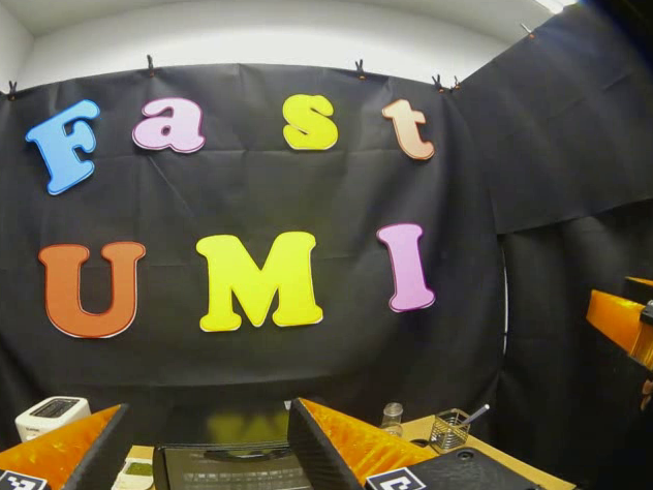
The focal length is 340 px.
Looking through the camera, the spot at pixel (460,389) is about 34.6 inches away.
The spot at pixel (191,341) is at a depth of 29.1 inches.
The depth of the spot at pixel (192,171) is 33.3 inches.
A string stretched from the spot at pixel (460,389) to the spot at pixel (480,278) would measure 14.9 inches.
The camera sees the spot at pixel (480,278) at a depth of 38.2 inches.
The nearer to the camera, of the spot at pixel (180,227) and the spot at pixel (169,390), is the spot at pixel (169,390).
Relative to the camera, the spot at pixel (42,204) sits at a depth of 26.2 inches.
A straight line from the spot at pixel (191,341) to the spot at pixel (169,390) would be 6.2 inches long.
